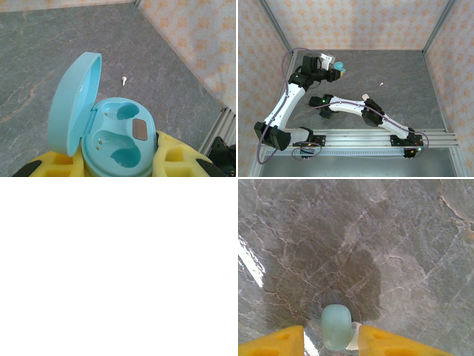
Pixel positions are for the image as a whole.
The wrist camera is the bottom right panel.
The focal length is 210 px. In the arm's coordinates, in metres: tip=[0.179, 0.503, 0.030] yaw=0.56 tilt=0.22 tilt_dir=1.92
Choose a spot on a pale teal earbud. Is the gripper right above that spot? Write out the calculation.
Pale teal earbud: pixel (335, 325)
Going straight down, the gripper lands at: (332, 335)
Error right in the image ≈ 0.001 m
Error up in the image ≈ 0.005 m
Image right, in the arm's axes = (cos(yaw), sin(yaw)) = (cos(0.56), sin(0.56)) = (0.847, 0.531)
Image up, in the arm's axes = (-sin(yaw), cos(yaw)) = (-0.531, 0.847)
Move = error right × image right + error up × image up = 0.001 × (0.847, 0.531) + 0.005 × (-0.531, 0.847) = (-0.002, 0.005) m
Target = tip + move = (0.179, 0.503) + (-0.002, 0.005) = (0.177, 0.508) m
Length of the move = √((-0.002)² + 0.005²) = 0.005 m
Lined up (within 0.02 m)? 0.005 < 0.02, so yes
